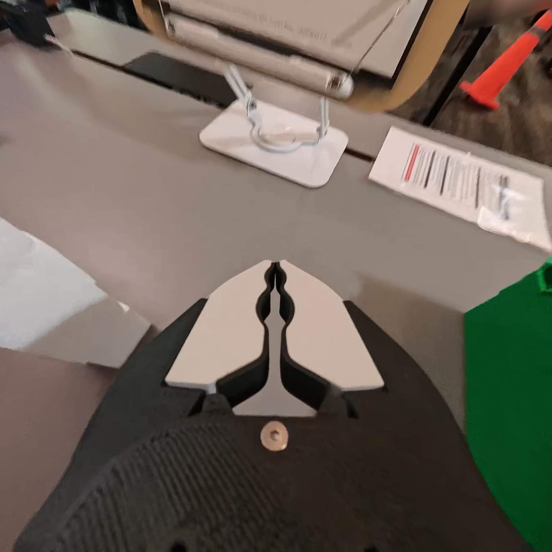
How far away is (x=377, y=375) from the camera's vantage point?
6.8 centimetres

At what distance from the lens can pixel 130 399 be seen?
0.199ft

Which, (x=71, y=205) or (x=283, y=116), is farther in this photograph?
(x=283, y=116)

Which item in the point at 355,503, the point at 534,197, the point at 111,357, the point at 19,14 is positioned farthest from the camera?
the point at 19,14

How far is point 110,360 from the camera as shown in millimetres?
195

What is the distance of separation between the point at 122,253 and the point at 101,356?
0.430 feet

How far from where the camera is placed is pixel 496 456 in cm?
18.0

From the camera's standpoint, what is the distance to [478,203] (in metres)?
0.373

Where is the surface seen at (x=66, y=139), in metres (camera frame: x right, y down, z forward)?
(-0.317, -0.206, 0.350)

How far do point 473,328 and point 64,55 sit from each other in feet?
2.743

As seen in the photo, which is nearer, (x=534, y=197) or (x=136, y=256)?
(x=136, y=256)

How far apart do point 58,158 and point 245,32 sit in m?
0.304

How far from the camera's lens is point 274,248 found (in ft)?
0.966

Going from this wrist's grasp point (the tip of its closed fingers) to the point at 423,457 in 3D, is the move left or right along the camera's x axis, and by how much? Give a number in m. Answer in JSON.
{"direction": "right", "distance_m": 0.033}

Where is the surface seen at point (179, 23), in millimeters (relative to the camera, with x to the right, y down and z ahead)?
(-101, -263, 241)

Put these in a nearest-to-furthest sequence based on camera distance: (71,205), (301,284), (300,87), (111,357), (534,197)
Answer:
1. (301,284)
2. (111,357)
3. (300,87)
4. (71,205)
5. (534,197)

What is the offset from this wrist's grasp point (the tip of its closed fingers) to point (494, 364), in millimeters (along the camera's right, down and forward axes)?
(198, 87, 64)

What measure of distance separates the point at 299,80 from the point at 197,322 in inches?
10.51

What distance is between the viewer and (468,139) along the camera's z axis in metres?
1.815

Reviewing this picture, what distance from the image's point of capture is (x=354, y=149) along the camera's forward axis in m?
0.414

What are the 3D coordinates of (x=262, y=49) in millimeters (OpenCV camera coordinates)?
(-13, -228, 234)

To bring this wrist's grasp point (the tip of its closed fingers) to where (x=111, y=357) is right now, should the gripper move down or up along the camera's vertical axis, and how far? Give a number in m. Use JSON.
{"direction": "down", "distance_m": 0.076}

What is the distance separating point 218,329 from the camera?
0.082m

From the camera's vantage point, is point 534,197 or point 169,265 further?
point 534,197

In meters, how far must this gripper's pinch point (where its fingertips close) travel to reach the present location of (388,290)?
0.195

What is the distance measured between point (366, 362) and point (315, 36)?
0.290 m

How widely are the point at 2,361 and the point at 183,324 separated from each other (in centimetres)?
25.1
